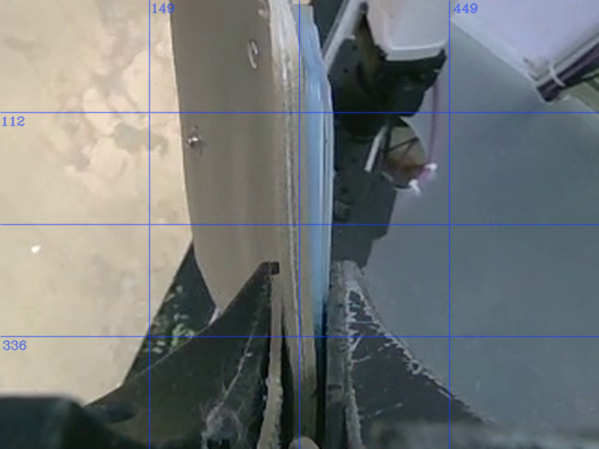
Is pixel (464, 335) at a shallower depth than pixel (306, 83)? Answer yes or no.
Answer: no
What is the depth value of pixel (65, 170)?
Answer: 55.6 cm
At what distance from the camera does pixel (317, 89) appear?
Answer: 12.6 cm
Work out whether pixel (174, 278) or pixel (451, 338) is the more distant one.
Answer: pixel (451, 338)
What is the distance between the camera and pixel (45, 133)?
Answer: 55.9 cm
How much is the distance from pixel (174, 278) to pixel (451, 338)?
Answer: 27.1 cm
